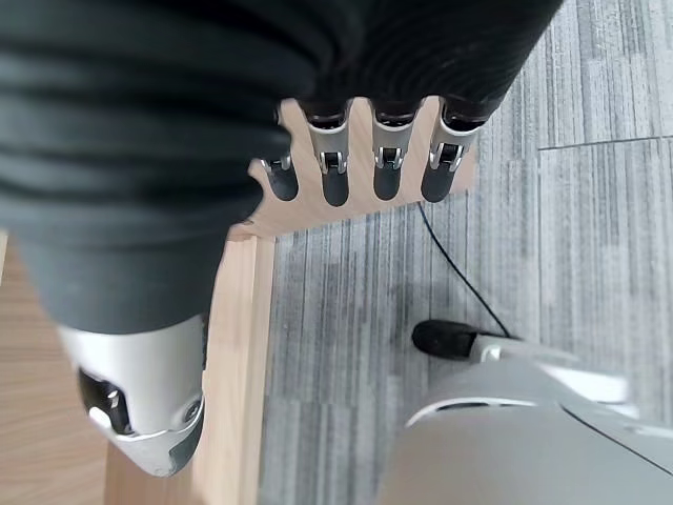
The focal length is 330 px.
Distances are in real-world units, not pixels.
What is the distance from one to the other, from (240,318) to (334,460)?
32.9 centimetres

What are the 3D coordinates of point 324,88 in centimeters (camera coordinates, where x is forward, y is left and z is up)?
(7.0, -0.1, 3.7)

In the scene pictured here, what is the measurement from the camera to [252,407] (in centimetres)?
67.5

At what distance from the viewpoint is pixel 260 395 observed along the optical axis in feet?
2.275

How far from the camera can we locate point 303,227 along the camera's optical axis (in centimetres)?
67.8

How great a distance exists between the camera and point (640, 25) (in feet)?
1.862

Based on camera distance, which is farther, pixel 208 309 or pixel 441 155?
pixel 441 155

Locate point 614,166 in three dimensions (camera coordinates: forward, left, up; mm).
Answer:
(553, -490, 167)

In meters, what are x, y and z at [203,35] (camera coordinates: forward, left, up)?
(0.044, 0.015, 0.031)

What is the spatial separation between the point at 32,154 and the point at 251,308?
0.643 metres

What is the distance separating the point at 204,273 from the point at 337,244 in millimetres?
636

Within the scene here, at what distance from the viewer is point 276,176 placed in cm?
15.7

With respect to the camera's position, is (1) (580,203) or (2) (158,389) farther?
(1) (580,203)

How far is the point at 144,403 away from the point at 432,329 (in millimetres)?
569

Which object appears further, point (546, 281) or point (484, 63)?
point (546, 281)

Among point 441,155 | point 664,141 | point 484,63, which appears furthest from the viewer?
point 664,141

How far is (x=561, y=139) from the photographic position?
0.587 m

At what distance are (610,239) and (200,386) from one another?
2.223 feet

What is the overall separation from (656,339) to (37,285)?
0.722 metres

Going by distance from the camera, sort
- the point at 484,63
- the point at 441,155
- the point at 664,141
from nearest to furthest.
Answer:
the point at 484,63 → the point at 441,155 → the point at 664,141

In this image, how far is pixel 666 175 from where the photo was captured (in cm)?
52.6

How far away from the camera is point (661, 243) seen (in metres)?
0.516

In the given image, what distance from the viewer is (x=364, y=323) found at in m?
0.656
